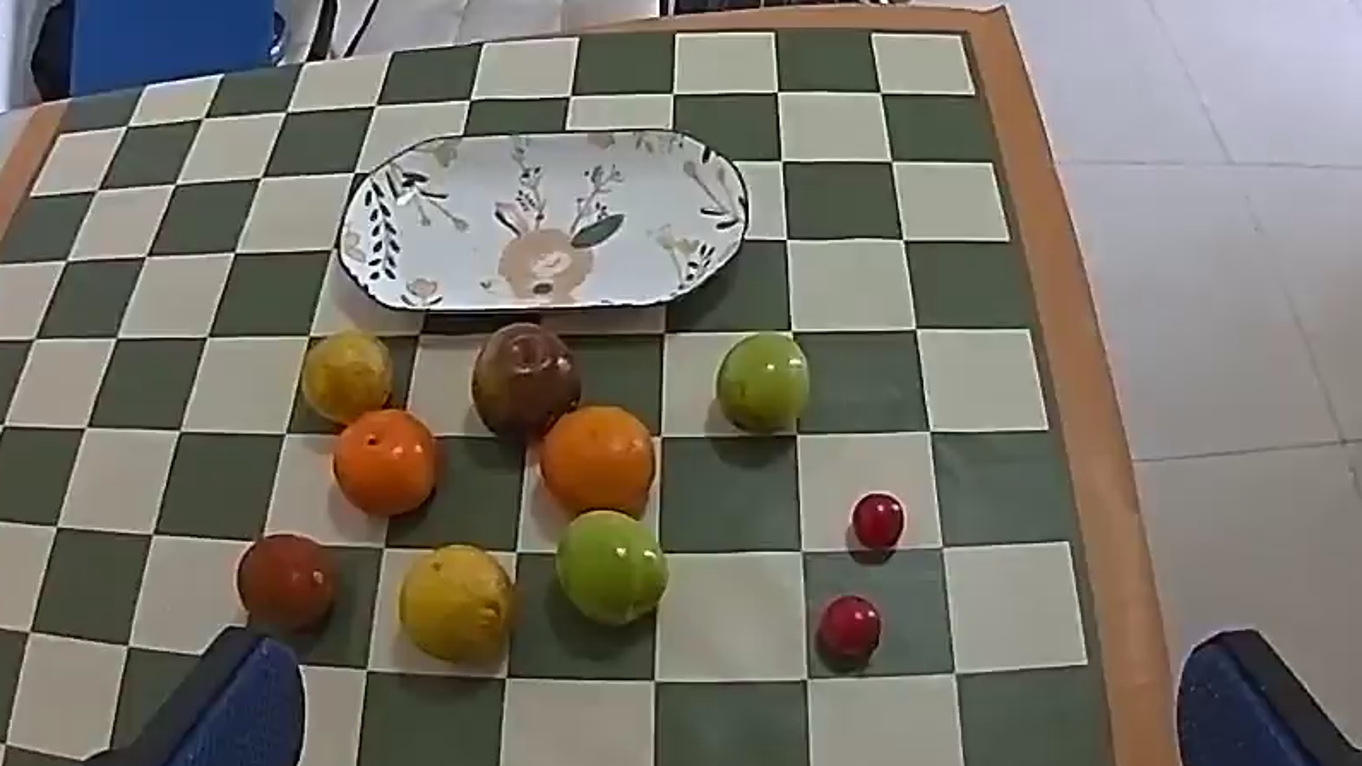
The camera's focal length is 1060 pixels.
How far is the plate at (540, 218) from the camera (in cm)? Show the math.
Actual span ≈ 28.4 cm
Opposite edges: (339, 229), (746, 213)
Span in the image = √((746 - 339)² + (229 - 213)²) = 407 px
Depth = focal length · actual span / span in the image = 1060 · 28.4 / 407 = 74.0 cm
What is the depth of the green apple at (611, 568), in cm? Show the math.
Actual span ≈ 6.2 cm
Opposite edges: (569, 525), (652, 609)
Span in the image = √((652 - 569)² + (609 - 525)²) = 118 px
Depth = focal length · actual span / span in the image = 1060 · 6.2 / 118 = 55.7 cm
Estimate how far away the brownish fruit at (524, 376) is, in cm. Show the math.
Actual span ≈ 6.5 cm
Opposite edges: (476, 409), (570, 346)
Span in the image = √((570 - 476)² + (409 - 346)²) = 113 px
Depth = focal length · actual span / span in the image = 1060 · 6.5 / 113 = 61.0 cm
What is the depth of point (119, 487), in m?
0.603
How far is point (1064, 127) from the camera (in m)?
1.846
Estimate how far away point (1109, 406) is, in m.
0.638
